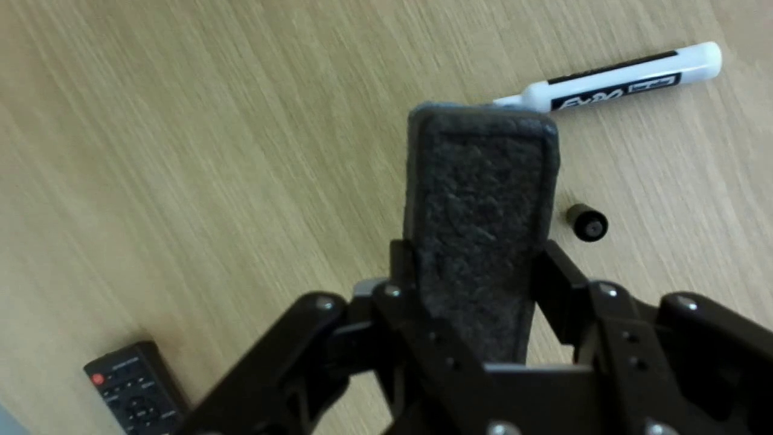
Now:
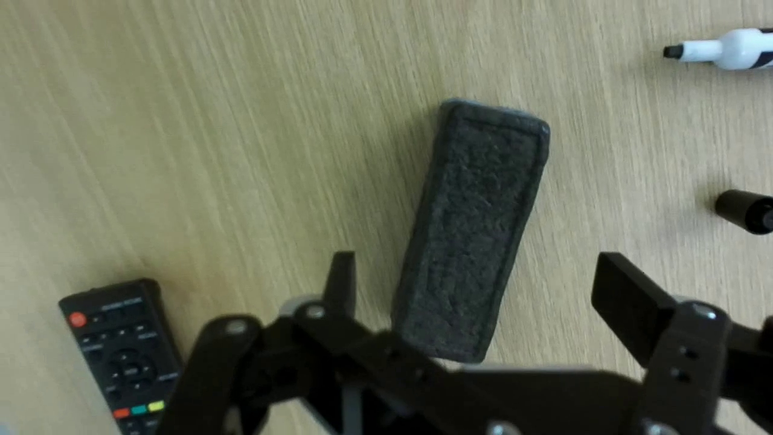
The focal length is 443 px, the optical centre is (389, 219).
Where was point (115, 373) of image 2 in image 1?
[130, 416]
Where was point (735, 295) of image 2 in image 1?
hidden
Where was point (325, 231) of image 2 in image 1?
[266, 285]
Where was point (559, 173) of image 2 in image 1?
hidden
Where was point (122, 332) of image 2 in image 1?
[129, 384]
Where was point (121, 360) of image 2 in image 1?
[133, 406]
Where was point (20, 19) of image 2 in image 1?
[27, 167]
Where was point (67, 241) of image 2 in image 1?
[86, 319]
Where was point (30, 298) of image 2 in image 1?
[69, 366]
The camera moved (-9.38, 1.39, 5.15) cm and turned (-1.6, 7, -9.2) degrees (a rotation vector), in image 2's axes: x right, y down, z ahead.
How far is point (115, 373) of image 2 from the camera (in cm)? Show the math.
In image 1: (130, 416)
Lens distortion: small
With the camera's turn undone = (130, 416) rotated by (1.6, -7, 9.2) degrees = (24, 367)
Parallax in x = 24 - 115 = -91 px
Pixels from centre = 24 - 389 = -365 px
Depth = (focal length * move right - pixels from centre * move ahead) / parallax = (443 * (-9.38) - (-365) * 5.15) / (-91) = (-4155.34 - (-1879.75)) / (-91) = -2275.59 / (-91) = 25.0 cm
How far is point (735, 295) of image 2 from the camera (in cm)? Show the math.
In image 1: hidden, so can't triangulate
Depth ~ 23.9 cm
